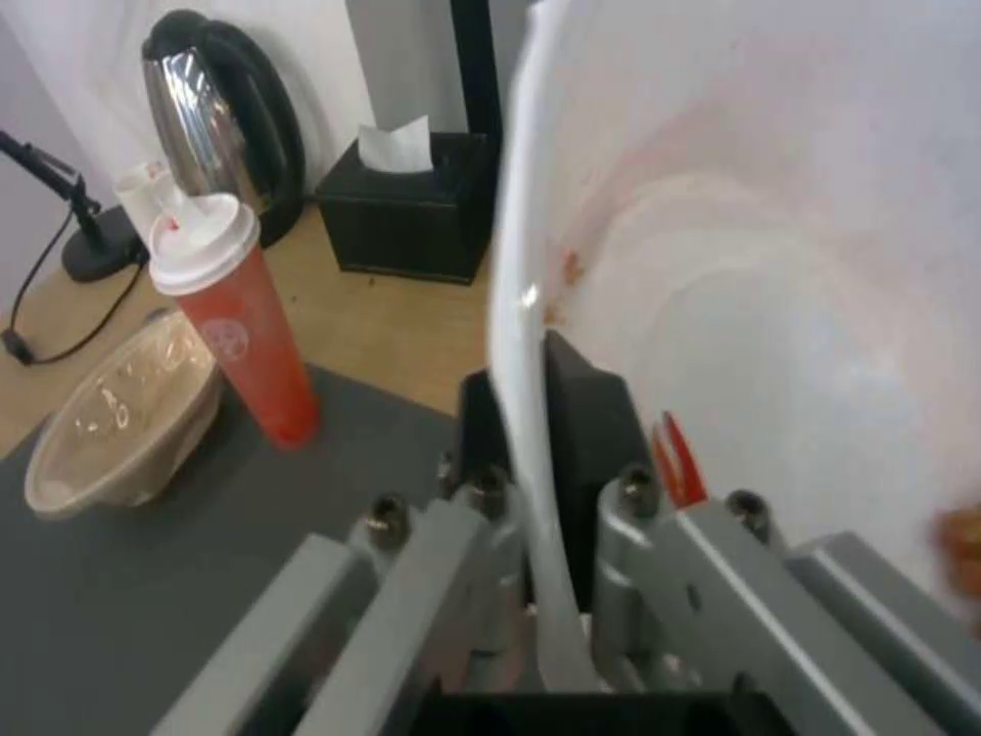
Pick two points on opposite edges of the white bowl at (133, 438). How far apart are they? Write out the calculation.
Real size ≈ 13.0 cm
Opposite edges: (79, 384), (171, 476)
Size in pixels = √((171 - 79)² + (476 - 384)²) = 130 px
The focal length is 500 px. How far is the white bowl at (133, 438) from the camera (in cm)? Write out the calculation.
Distance = focal length · real size / size in pixels = 500 · 13.0 / 130 = 50.0 cm
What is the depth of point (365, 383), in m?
0.555
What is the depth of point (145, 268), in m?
0.780
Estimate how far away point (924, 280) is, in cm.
18.3
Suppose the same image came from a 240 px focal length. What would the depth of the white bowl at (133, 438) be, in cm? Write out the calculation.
Distance = focal length · real size / size in pixels = 240 · 13.0 / 130 = 24.0 cm
